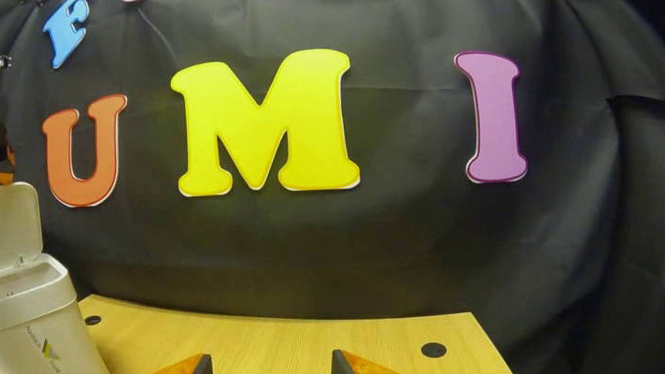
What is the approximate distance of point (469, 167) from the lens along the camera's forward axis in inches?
21.57

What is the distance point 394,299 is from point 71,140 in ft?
2.92

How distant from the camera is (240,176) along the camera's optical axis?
1.779 feet

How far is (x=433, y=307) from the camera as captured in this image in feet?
2.09

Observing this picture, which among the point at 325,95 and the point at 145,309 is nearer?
the point at 325,95

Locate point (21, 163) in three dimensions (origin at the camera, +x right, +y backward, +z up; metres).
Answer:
(-0.874, -0.501, 0.129)

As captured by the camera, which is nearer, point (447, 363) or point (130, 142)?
point (447, 363)

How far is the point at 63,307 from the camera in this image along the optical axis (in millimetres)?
246

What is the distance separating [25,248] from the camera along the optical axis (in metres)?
0.32

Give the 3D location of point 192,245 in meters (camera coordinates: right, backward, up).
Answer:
(-0.290, -0.565, -0.136)

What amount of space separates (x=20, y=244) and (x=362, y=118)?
700 millimetres

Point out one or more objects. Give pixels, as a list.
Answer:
- open garbage bin (21, 319)

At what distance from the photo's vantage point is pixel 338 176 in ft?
1.79

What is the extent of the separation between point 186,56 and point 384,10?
1.438 feet

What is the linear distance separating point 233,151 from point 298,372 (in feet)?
1.60

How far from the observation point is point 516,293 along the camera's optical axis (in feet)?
2.00

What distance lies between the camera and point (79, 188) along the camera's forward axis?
526 mm

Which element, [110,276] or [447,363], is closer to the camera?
[447,363]
